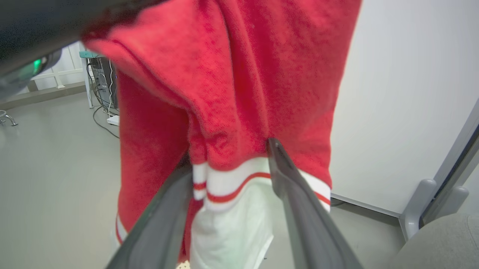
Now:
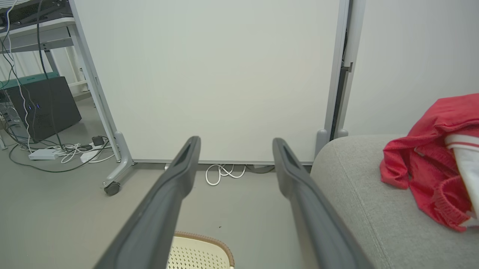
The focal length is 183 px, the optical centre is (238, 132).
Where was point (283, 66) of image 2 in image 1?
[400, 86]
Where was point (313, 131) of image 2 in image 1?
[416, 179]
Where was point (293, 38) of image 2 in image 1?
[427, 51]
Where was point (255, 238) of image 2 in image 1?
out of view
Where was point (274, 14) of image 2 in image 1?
[408, 14]
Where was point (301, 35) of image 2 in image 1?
[441, 49]
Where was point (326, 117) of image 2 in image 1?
[442, 165]
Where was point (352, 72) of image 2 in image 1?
out of view
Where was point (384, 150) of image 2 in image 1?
out of view
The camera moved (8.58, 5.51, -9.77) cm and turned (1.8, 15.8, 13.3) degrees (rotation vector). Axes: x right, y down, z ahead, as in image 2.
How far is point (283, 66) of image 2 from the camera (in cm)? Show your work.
Match in image 1: (400, 86)
Lens distortion: too large to triangulate
Estimated depth ~ 67.0 cm
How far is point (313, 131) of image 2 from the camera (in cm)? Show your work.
Match in image 1: (416, 179)
Lens distortion: too large to triangulate
Estimated depth ~ 76.8 cm
